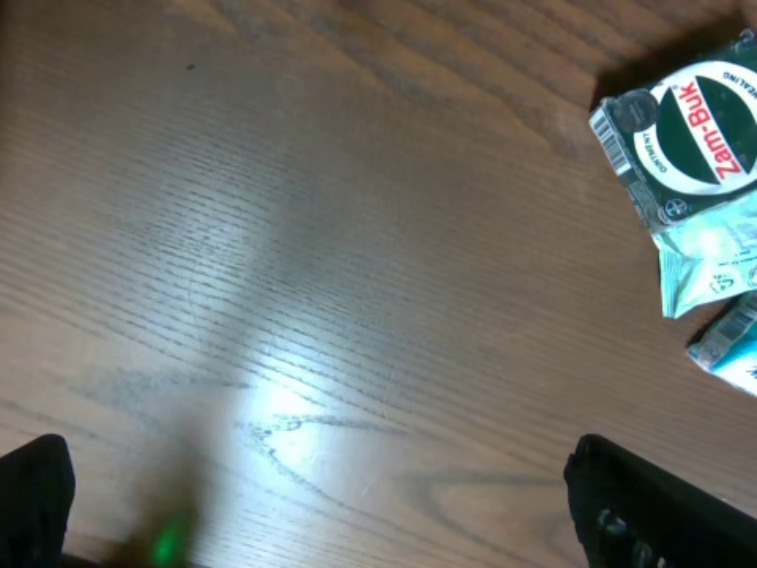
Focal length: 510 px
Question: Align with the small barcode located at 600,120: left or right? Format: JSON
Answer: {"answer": "right"}

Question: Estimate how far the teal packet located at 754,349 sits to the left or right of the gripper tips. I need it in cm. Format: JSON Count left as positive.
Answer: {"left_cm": -22.5}

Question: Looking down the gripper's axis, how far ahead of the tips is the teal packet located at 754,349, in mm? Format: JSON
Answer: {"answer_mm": 147}

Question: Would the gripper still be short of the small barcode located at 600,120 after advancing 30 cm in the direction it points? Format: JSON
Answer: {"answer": false}

